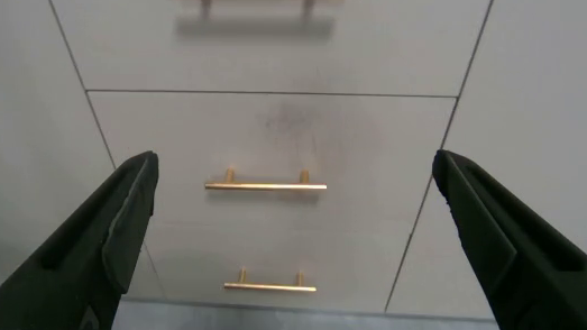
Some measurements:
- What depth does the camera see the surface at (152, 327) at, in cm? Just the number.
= 74.3
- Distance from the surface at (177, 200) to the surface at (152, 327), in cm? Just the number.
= 37.3
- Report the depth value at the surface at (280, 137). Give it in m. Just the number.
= 0.463
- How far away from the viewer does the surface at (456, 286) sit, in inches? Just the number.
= 27.4
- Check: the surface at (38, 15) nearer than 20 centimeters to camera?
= no
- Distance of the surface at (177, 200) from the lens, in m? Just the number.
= 0.539
